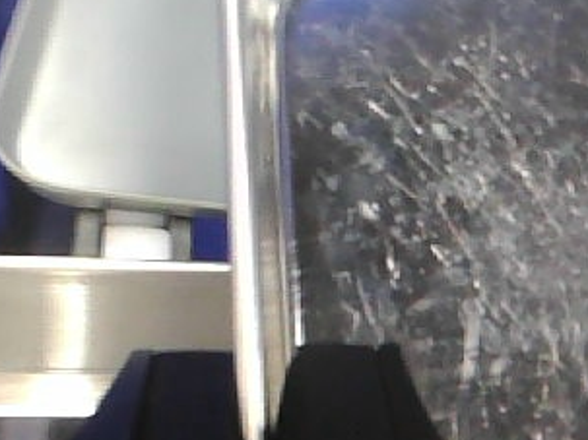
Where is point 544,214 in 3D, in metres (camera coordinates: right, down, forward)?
(0.042, -0.001, 0.166)

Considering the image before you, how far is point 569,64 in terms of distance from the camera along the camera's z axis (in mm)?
169

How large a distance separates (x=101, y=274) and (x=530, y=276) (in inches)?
6.26

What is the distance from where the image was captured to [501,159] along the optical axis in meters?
0.165

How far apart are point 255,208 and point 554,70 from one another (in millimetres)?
59

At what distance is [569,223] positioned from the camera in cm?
16.7

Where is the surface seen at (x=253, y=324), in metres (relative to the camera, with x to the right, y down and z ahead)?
(-0.005, 0.014, 0.128)

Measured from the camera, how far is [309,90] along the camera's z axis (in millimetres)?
186

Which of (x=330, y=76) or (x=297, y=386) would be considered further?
(x=330, y=76)

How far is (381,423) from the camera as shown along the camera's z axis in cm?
9.3

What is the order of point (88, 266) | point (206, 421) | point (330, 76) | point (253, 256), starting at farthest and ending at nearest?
point (88, 266)
point (330, 76)
point (253, 256)
point (206, 421)

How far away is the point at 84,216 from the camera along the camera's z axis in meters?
0.318

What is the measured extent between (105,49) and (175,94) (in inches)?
1.41

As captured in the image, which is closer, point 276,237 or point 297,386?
point 297,386

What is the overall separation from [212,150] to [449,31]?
7.44 inches

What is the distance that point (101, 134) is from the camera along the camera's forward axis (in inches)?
13.55

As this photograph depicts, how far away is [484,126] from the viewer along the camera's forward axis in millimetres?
165

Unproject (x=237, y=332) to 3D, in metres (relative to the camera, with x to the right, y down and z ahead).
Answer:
(-0.007, 0.014, 0.124)

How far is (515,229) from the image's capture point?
16.6 cm

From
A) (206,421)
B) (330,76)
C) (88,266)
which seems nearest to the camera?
(206,421)

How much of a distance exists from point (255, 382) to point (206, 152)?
250 mm

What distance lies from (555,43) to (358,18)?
35 mm
